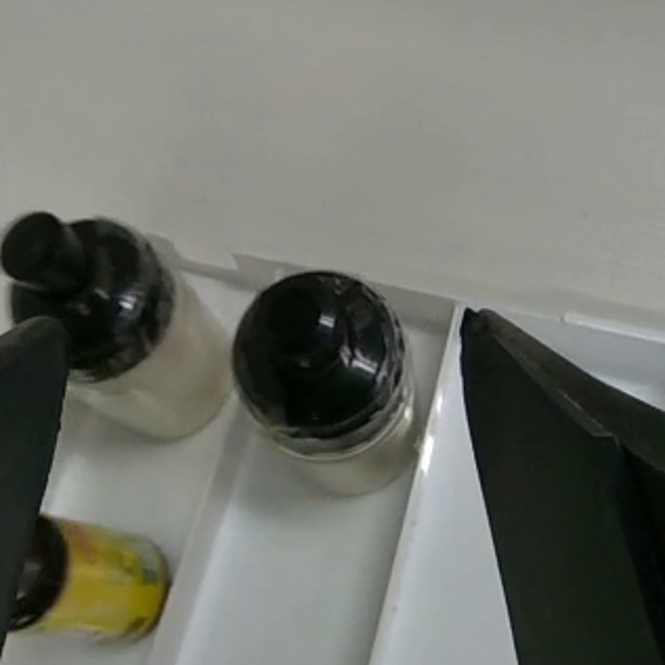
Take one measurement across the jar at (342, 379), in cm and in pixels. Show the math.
Actual size: about 5.6 cm
Endpoints: (241, 398), (411, 367)
Size in the image = sqrt((411 - 241)^2 + (398 - 367)^2) = 173 px
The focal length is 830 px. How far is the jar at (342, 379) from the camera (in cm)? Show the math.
Depth = focal length * actual size / size in the image = 830 * 5.6 / 173 = 26.9 cm
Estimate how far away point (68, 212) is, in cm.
44.6
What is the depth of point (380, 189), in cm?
42.0
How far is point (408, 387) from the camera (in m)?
0.29
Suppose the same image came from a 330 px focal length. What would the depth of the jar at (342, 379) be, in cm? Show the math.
Depth = focal length * actual size / size in the image = 330 * 5.6 / 173 = 10.7 cm
